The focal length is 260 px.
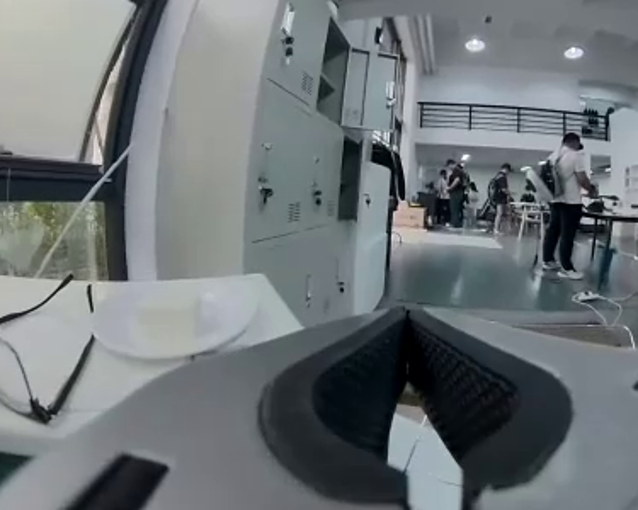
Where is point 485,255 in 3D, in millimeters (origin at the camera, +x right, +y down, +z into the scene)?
(2148, 112, 2950)

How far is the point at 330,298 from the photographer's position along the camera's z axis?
1.268 metres

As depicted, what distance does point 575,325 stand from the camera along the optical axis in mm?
1246

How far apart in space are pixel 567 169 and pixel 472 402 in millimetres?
2944

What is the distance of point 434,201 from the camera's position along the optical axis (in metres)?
4.412

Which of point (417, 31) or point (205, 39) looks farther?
point (417, 31)

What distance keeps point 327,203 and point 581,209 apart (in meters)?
2.625

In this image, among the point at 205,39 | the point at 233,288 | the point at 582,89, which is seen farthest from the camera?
the point at 582,89

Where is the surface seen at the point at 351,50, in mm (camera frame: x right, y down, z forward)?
(96, -950, 961)

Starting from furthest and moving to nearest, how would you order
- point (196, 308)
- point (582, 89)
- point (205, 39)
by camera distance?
point (582, 89)
point (205, 39)
point (196, 308)

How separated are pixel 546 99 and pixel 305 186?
5.431m

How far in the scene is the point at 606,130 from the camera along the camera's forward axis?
254.4 cm

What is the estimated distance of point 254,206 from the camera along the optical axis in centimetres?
69.8

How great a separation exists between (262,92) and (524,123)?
5.166 meters

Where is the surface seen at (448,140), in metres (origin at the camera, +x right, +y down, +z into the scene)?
(2.391, -2.132, 4.075)

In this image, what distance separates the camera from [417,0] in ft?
3.961

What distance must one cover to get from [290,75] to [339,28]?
0.464 m

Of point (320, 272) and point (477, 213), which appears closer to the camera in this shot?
point (320, 272)

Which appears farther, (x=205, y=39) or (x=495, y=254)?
(x=495, y=254)

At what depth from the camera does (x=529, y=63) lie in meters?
2.831

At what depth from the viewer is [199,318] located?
0.240 meters

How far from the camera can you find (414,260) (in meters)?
2.876

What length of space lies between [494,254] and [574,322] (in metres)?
1.881
